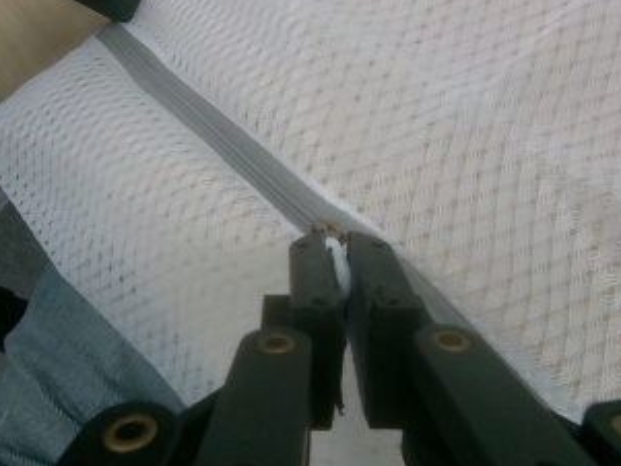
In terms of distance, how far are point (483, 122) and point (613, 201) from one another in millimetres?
48

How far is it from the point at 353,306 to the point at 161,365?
11.1 centimetres

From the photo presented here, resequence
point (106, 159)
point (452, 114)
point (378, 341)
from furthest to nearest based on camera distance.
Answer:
point (106, 159), point (452, 114), point (378, 341)

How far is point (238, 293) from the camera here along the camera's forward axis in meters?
0.168

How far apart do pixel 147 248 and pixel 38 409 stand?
136mm

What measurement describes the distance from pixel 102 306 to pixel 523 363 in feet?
0.513

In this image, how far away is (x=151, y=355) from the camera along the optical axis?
173 millimetres

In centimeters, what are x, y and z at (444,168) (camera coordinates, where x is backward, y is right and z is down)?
(-16.1, 4.7, -2.3)

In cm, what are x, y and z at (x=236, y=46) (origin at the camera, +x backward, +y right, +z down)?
(-20.4, -3.4, -8.5)

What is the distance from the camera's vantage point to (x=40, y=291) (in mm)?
266

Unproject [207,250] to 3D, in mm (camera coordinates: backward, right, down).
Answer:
(-172, -40, 7)

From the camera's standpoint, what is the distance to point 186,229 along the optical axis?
176 mm

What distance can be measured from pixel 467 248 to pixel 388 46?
8.7 centimetres

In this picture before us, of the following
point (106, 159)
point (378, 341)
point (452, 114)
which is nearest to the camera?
point (378, 341)

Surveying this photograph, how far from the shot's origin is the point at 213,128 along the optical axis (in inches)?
7.71

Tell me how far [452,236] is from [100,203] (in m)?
0.143

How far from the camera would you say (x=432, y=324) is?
0.075 m

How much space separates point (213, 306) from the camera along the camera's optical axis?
0.169 m

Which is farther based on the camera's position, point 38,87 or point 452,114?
point 38,87

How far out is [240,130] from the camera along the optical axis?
0.191m

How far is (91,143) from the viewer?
0.198 metres

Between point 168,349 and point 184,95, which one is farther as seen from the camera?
point 184,95

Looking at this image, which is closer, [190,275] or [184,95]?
[190,275]
